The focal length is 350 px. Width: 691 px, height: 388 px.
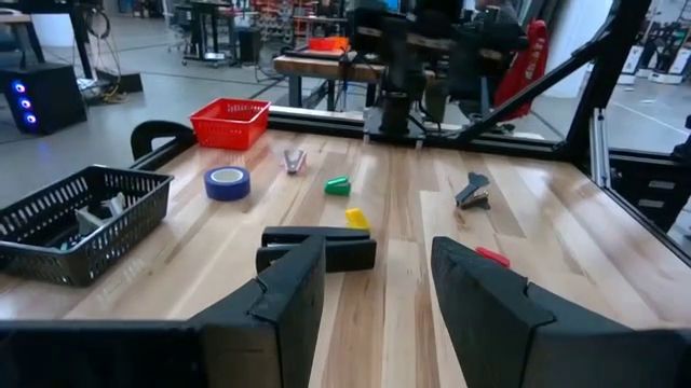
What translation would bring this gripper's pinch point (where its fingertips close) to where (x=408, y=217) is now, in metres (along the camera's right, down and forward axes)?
(0.073, 0.008, 0.367)

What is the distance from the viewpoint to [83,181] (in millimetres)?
411

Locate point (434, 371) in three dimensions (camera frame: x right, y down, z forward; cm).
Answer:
(6.8, 13.8, 27.4)

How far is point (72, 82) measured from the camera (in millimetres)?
2963

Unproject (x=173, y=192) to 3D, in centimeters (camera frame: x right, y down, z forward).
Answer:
(-24.4, -0.7, 48.7)

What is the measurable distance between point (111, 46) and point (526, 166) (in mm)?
4505

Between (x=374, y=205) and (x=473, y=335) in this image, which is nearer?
(x=473, y=335)

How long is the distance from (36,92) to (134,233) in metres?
3.276

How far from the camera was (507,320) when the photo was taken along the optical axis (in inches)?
2.56

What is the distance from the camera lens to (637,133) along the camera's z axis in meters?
3.080

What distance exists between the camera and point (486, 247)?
0.425 meters

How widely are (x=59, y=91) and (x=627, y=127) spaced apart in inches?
197.13

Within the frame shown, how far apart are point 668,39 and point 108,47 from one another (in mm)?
6539

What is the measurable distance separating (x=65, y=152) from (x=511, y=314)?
321.0 cm

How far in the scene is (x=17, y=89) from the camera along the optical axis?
2640mm

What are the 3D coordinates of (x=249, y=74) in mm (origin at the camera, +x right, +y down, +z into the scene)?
(-1331, -1666, 4741)

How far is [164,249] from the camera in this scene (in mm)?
378

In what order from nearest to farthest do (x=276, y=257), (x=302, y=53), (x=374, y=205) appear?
1. (x=276, y=257)
2. (x=374, y=205)
3. (x=302, y=53)

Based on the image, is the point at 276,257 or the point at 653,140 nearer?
the point at 276,257

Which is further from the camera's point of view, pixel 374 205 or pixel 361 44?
pixel 374 205

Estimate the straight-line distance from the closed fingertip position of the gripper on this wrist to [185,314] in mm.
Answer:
261

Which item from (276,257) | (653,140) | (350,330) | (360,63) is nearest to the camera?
(350,330)

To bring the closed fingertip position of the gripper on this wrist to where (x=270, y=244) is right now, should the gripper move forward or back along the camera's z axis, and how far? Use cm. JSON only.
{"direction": "forward", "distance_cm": 25.9}

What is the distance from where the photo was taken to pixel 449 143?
28.33 inches

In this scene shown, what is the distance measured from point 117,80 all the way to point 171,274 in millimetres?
4146

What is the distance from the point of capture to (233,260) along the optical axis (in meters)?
0.372

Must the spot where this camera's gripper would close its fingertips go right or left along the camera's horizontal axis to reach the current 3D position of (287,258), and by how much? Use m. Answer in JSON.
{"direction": "left", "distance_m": 0.025}
